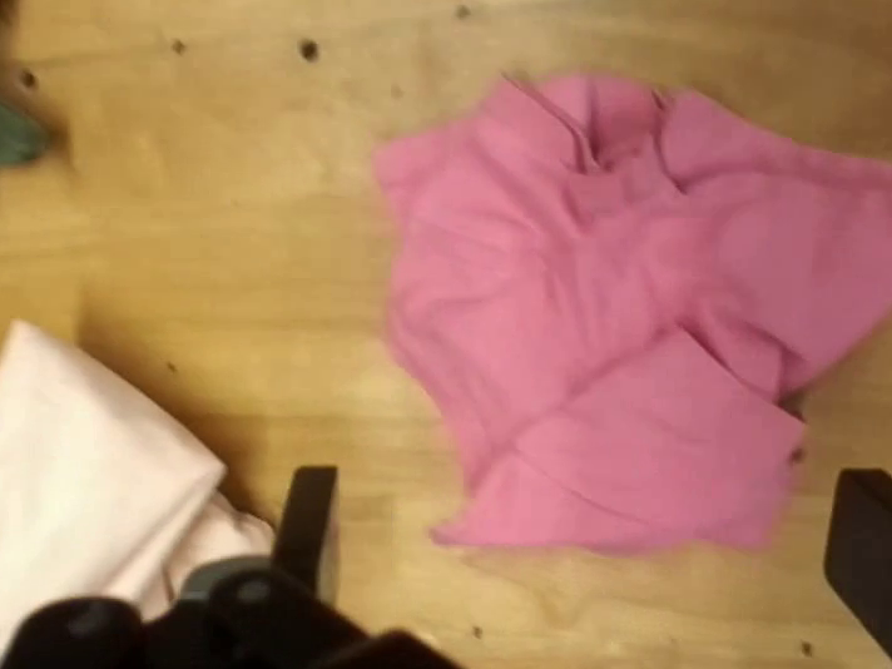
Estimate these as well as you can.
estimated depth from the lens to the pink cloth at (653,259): 388 millimeters.
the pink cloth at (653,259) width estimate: 223 millimeters.
